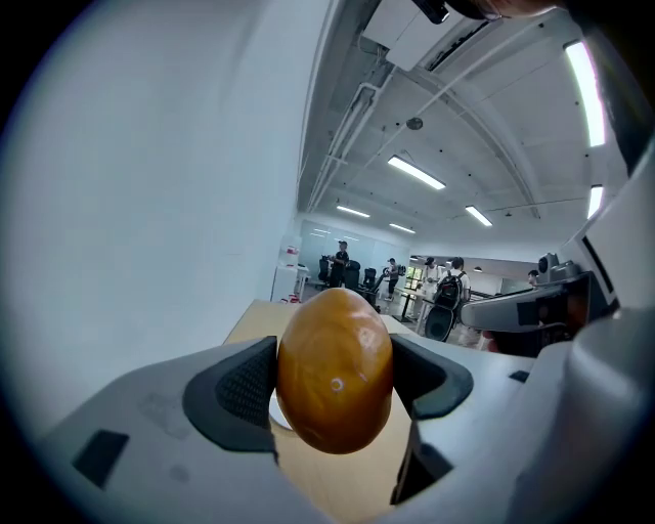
Query: Find the distance between point column 326, row 261 and the camera. Report lengths in feet. Return JSON.
Result: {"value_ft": 16.0}
Query: Depth of point column 249, row 278 from the viewer in feet? Return JSON.
Result: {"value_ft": 2.4}
Query: What distance separates point column 455, row 279 from the camera in feet? Return JSON.
Result: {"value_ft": 4.8}
Query: Is point column 341, row 203 nearer the camera than point column 404, row 189, or is it the reverse? Return JSON.
Result: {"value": "point column 404, row 189"}
Query: Let me know the depth of point column 370, row 209. Report lengths in feet. Return JSON.
Result: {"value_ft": 16.7}
